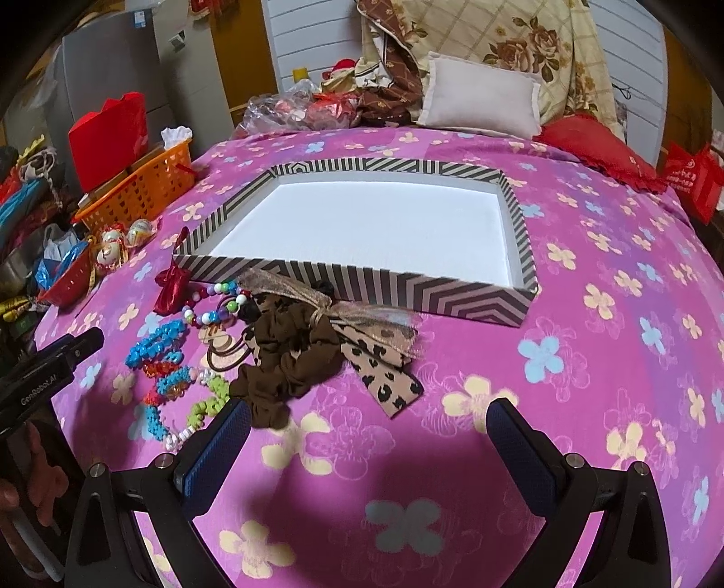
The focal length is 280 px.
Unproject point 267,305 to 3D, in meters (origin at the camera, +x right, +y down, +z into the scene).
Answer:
(-0.064, -0.010, 0.178)

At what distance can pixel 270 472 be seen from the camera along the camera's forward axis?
137 millimetres

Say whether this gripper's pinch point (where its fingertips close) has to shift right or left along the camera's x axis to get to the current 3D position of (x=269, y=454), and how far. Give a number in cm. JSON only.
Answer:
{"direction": "left", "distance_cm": 5.7}

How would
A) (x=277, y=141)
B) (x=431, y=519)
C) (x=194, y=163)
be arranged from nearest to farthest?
(x=431, y=519) < (x=194, y=163) < (x=277, y=141)

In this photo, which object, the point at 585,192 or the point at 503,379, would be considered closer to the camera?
the point at 503,379

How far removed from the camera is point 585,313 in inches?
7.12

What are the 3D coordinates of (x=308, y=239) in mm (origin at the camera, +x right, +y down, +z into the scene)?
(-57, -84, 275)

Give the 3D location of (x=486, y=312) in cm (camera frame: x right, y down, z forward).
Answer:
(8.5, -0.6, 18.1)

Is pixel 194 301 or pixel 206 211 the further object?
pixel 206 211

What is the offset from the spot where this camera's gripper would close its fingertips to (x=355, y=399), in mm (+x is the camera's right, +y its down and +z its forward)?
(-6, 11, 34)

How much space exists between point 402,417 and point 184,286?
0.230 meters

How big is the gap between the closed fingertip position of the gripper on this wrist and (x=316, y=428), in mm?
46

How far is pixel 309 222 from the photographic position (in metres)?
0.297

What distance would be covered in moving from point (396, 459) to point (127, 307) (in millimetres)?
348

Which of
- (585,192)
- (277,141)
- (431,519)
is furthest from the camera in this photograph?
(277,141)

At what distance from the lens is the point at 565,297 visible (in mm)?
194

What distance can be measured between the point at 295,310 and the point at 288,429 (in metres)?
0.073

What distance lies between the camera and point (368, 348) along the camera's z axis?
15.2 centimetres

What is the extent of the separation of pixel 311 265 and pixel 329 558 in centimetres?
18.5

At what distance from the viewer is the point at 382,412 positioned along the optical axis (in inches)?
6.16

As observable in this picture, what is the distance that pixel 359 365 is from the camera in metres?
0.157

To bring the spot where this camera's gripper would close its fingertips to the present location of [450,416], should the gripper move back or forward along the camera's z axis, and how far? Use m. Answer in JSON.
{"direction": "forward", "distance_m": 0.020}

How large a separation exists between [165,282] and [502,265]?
0.349 metres

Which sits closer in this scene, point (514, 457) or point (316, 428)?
point (514, 457)

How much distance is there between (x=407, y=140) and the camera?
1.588ft

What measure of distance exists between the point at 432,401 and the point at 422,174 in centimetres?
29.5

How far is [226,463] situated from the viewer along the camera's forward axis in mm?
82
